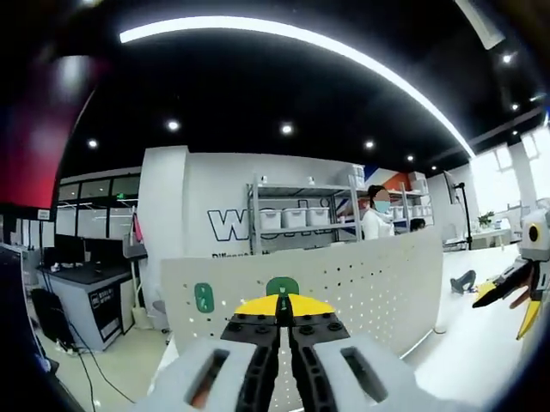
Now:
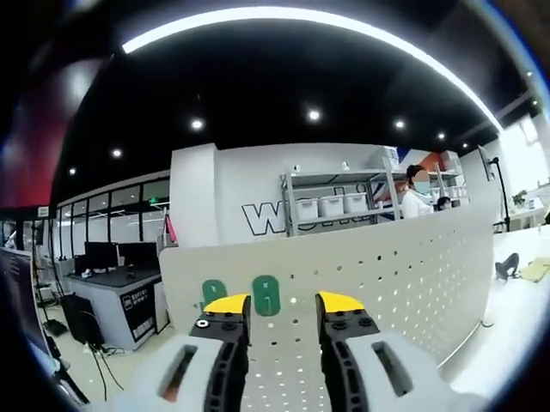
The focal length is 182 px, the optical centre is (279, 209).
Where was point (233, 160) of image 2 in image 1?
[203, 164]
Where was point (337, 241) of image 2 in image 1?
[293, 259]
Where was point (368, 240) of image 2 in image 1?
[316, 259]
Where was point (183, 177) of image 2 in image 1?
[153, 176]
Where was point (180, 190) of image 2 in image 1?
[150, 189]
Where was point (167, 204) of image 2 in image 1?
[134, 202]
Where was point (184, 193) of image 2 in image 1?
[153, 193]
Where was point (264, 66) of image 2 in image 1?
[247, 76]
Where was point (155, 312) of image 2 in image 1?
[121, 312]
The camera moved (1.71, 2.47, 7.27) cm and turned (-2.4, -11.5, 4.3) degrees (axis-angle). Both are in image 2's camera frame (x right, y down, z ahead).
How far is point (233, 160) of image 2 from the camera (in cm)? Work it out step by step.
In image 1: (203, 164)
Lens distortion: too large to triangulate
Depth ~ 275.3 cm
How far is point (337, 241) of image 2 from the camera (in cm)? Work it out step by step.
In image 1: (293, 259)
Lens distortion: small
Without the rotation = (293, 259) rotated by (2.4, 11.5, -4.3) degrees = (334, 250)
Shift in y = 250 - 241 = 9 px, too small to triangulate
Depth ~ 17.9 cm
